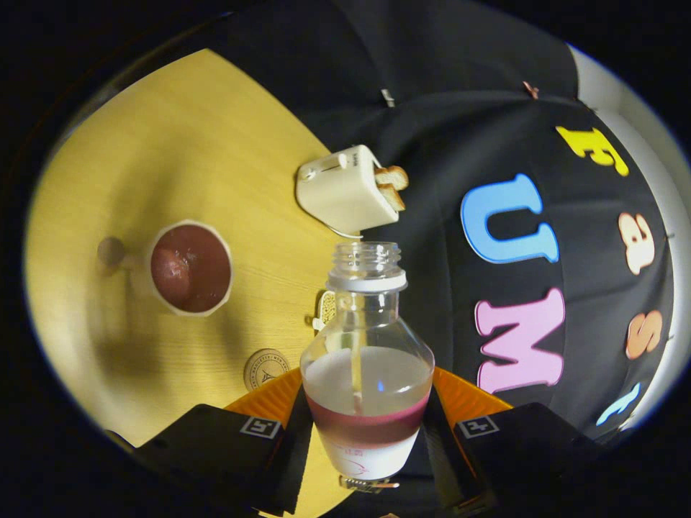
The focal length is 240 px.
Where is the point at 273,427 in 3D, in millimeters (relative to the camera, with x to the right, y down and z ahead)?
(-30, 73, 65)

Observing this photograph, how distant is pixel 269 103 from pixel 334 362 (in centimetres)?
67.6

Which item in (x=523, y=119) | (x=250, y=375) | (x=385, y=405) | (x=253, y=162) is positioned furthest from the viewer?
(x=523, y=119)

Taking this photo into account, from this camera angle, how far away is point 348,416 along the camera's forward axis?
7.9cm

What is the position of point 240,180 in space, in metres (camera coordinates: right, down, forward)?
(-0.181, -0.154, 0.354)

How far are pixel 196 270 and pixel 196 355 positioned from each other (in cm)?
11.6

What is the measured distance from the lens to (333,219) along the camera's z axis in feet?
1.701

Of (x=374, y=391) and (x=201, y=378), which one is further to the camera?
(x=201, y=378)

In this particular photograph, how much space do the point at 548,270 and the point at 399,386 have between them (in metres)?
0.698

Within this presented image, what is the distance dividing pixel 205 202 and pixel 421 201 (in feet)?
2.129

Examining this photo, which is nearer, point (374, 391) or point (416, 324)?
point (374, 391)

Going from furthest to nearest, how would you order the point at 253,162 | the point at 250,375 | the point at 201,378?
the point at 253,162 → the point at 250,375 → the point at 201,378

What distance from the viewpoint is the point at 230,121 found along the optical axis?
1.131ft

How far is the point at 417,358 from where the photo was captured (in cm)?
8.9

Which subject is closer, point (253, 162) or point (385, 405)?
point (385, 405)

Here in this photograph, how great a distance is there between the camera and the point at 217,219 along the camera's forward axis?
0.298 m

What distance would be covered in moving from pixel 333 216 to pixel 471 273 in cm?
43.0

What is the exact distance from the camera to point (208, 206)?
0.288 m

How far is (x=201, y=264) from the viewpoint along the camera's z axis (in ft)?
0.640

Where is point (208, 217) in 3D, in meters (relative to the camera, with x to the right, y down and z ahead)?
(-0.192, -0.067, 0.285)

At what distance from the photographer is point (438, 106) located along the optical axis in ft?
2.445

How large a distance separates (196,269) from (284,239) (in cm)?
23.1

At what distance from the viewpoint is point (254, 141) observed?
0.398 m
